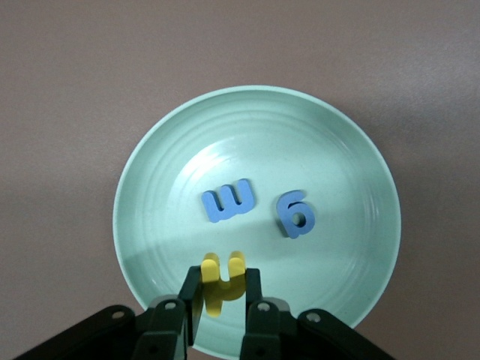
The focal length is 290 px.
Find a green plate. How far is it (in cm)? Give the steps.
Position in the image: (277, 138)
Endpoints: (117, 189), (400, 213)
Size in the image = sqrt((400 - 117)^2 + (213 - 189)^2) = 284 px
Physical size ≈ 19.4 cm
Distance from the camera = focal length * physical size / size in the image = 290 * 19.4 / 284 = 19.8 cm
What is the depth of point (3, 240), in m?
0.24
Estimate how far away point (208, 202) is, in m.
0.21
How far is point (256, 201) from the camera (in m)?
0.22
